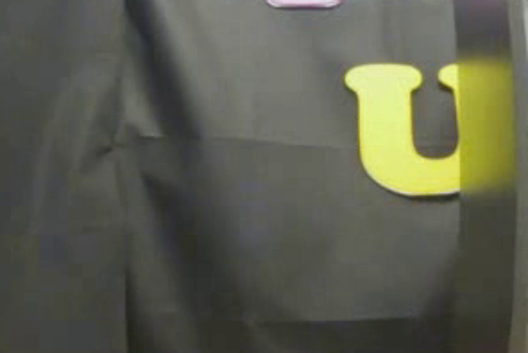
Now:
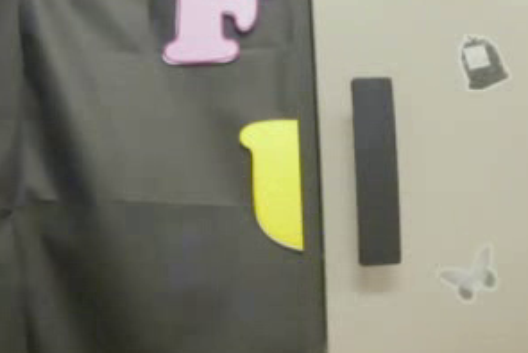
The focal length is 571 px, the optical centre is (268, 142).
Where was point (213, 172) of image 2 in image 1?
[320, 114]
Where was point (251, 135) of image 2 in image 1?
[356, 78]
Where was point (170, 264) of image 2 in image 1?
[279, 206]
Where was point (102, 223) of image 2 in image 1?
[208, 163]
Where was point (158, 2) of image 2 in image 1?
out of view
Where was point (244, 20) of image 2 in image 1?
out of view
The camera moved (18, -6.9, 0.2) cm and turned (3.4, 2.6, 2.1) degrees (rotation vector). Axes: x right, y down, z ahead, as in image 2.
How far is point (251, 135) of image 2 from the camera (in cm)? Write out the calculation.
In image 1: (356, 78)
Lens distortion: too large to triangulate
Depth ≈ 127.9 cm
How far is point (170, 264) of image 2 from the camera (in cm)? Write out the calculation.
In image 1: (279, 206)
Lens distortion: too large to triangulate
Depth ≈ 116.8 cm
